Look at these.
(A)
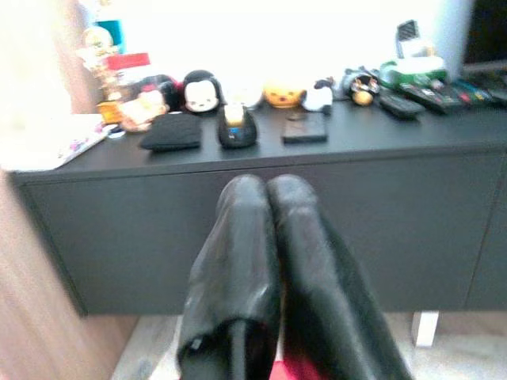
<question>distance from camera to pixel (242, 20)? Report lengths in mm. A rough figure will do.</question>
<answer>820 millimetres</answer>
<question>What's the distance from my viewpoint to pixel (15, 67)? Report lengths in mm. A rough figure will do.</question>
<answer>591 millimetres</answer>
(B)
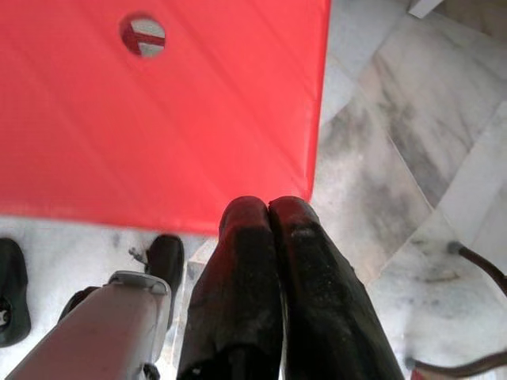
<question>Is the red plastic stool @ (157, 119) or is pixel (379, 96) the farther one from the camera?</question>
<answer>Pixel (379, 96)</answer>
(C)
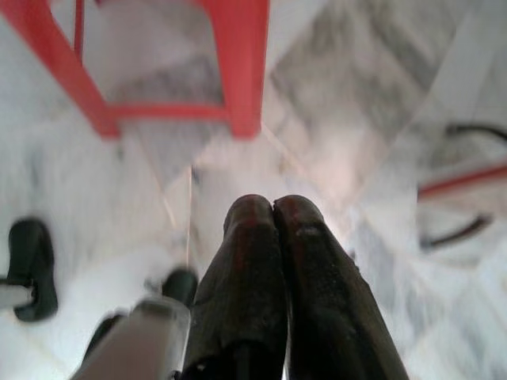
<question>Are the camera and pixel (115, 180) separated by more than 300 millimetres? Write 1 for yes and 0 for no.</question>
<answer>1</answer>
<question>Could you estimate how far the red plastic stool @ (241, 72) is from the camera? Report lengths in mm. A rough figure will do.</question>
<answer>388 millimetres</answer>
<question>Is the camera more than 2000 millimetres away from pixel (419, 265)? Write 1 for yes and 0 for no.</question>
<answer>0</answer>
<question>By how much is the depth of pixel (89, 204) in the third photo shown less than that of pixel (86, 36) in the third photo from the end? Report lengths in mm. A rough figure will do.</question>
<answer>156 millimetres</answer>
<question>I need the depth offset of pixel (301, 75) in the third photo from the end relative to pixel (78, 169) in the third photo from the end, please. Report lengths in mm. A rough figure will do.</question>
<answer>202 millimetres</answer>
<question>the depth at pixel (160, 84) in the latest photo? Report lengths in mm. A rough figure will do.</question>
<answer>671 millimetres</answer>
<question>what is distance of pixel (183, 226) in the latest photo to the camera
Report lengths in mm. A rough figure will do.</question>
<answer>659 millimetres</answer>
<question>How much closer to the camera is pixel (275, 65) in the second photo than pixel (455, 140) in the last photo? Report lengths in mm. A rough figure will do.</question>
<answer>535 millimetres</answer>
